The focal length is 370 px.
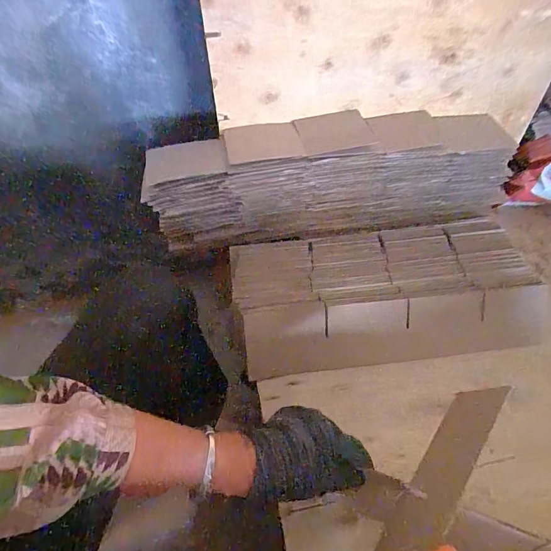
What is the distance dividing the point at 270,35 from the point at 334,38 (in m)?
0.089

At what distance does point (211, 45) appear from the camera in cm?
49.5

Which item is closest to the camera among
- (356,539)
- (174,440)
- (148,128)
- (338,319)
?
(174,440)

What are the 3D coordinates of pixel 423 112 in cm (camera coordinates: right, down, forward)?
(25.3, -27.7, 62.5)

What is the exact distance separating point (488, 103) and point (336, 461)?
24.62 inches

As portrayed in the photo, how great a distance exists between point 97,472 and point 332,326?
0.368 meters

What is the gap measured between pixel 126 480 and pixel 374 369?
403 millimetres

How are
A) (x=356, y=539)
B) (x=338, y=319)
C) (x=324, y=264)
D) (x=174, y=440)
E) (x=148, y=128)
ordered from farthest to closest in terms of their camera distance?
(x=148, y=128)
(x=324, y=264)
(x=338, y=319)
(x=356, y=539)
(x=174, y=440)

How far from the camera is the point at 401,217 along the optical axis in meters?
0.689

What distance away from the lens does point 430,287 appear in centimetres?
58.6

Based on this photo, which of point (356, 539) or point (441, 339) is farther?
point (441, 339)

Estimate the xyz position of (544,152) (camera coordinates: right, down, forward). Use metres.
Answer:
(0.540, -0.247, 0.736)

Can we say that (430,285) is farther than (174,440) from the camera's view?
Yes

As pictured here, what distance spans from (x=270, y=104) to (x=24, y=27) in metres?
0.358

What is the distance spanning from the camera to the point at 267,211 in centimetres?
63.7

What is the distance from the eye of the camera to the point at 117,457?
11.98 inches

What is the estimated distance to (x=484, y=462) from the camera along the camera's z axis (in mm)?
495

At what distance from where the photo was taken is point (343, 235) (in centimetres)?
67.7

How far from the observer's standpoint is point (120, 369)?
0.589m

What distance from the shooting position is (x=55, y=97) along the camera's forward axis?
1.977ft

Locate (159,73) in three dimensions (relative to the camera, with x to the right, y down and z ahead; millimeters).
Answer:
(-191, -333, 604)

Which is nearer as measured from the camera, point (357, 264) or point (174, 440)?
point (174, 440)

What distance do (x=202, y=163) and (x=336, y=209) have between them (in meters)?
0.255
